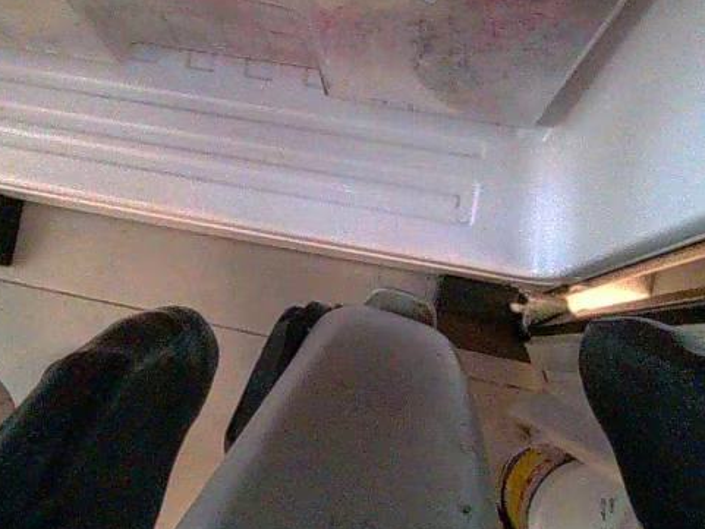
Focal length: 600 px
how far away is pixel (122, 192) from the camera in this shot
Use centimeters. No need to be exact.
47 cm
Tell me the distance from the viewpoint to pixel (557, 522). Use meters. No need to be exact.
0.34 m
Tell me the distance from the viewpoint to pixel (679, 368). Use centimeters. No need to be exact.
8 cm
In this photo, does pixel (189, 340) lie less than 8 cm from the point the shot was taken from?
no
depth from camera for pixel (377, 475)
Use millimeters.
102 mm
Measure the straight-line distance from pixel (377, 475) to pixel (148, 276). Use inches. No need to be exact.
20 in
